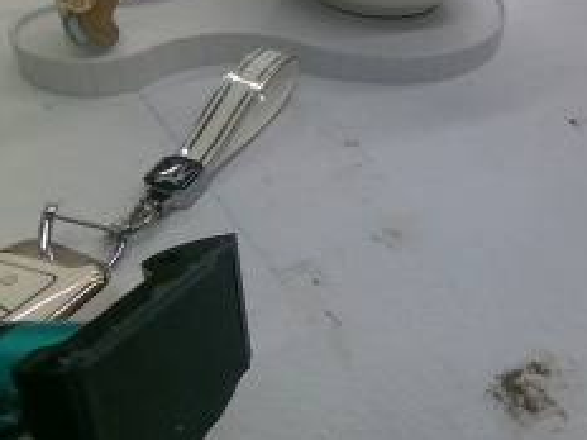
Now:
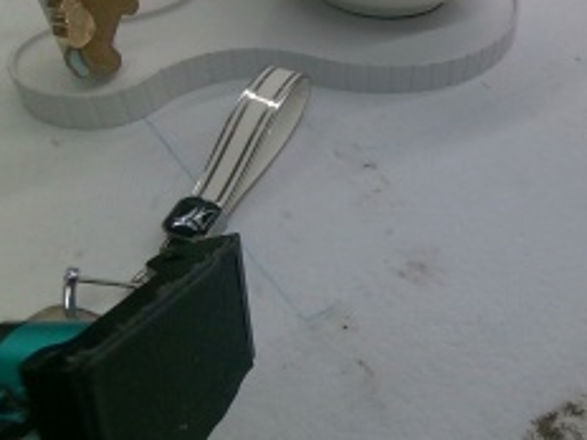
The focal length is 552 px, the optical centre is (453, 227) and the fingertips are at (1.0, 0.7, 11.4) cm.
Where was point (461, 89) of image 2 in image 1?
[446, 85]
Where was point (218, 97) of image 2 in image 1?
[210, 77]
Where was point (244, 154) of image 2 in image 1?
[229, 122]
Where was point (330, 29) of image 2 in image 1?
[323, 23]
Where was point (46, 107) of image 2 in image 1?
[42, 72]
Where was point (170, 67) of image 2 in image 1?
[166, 43]
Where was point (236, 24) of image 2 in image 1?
[233, 13]
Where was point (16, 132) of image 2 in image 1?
[9, 95]
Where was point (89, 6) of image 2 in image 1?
out of view
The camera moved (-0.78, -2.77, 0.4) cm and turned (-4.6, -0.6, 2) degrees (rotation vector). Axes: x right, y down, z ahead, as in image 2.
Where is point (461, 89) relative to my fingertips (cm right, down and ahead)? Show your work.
Same point in image 1: (446, 85)
Lens distortion: small
With the camera's turn undone = (446, 85) rotated by (4.6, 0.6, -2) degrees = (446, 37)
Parallax in y = 37 − 89 = -52 px
Pixels from centre = 37 − 227 = -190 px
Depth = (focal length × move down − pixels from centre × move ahead) ÷ parallax = (552 × (-2.77) − (-190) × 0.4) ÷ (-52) = (-1529.04 − (-76)) ÷ (-52) = -1453.04 ÷ (-52) = 27.9 cm
Right of the camera = (x − centre x) × depth ÷ focal length = (461 − 453) × 27.9 ÷ 552 = 0.4 cm
Down from the camera = (y − centre y) × depth ÷ focal length = (89 − 227) × 27.9 ÷ 552 = -7.0 cm
From the fingertips = (right, down, depth) − fingertips = (0.4, -7.0, 27.9) − (1.0, 0.7, 11.4) = (-0.6, -7.7, 16.5) cm
Between the fingers? no
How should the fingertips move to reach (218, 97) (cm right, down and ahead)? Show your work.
Same point in image 1: (210, 77)
Lens distortion: small
With the camera's turn undone = (210, 77) rotated by (4.6, 0.6, -2) degrees = (205, 38)
Parallax in y = 38 − 97 = -59 px
Pixels from centre = 38 − 227 = -189 px
Depth = (focal length × move down − pixels from centre × move ahead) ÷ parallax = (552 × (-2.77) − (-189) × 0.4) ÷ (-59) = (-1529.04 − (-75.6)) ÷ (-59) = -1453.44 ÷ (-59) = 24.6 cm
Right of the camera = (x − centre x) × depth ÷ focal length = (218 − 453) × 24.6 ÷ 552 = -10.5 cm
Down from the camera = (y − centre y) × depth ÷ focal length = (97 − 227) × 24.6 ÷ 552 = -5.8 cm
From the fingertips = (right, down, depth) − fingertips = (-10.5, -5.8, 24.6) − (1.0, 0.7, 11.4) = (-11.5, -6.5, 13.2) cm
Between the fingers? no
